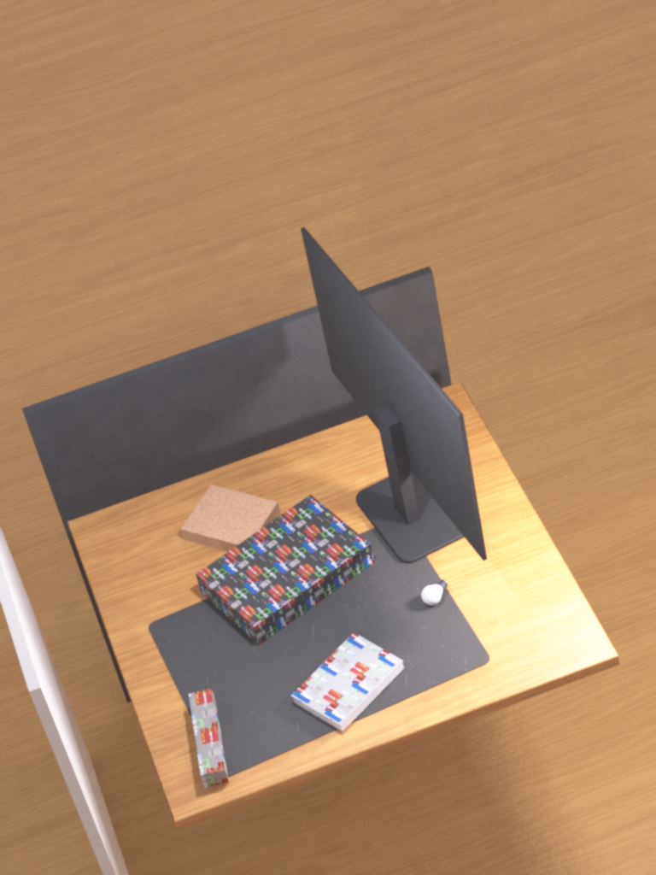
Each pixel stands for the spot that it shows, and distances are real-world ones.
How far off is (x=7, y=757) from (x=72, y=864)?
1.136 feet

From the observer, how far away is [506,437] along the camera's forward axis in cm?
553.0

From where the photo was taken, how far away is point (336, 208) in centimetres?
624.0

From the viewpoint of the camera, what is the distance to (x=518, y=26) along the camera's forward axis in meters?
6.687

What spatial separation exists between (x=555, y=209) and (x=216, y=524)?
2.003 m

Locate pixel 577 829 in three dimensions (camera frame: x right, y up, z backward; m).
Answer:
(0.514, -0.806, -4.712)

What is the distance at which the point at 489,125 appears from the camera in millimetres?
6386

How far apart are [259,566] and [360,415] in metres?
0.595

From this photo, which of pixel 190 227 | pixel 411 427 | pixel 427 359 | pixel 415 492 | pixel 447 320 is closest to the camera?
pixel 411 427

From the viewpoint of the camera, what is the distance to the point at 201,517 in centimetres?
445.3

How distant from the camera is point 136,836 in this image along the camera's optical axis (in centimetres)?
487.7

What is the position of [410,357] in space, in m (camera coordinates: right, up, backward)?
(0.143, 0.138, -3.959)

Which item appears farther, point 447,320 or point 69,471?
point 447,320

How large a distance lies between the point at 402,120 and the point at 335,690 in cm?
271.6

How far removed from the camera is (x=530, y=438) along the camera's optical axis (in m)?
5.513

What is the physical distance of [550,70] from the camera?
6517 millimetres

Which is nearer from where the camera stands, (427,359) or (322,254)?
(322,254)

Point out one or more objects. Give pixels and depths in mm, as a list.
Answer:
- box [284, 568]: 4291 mm
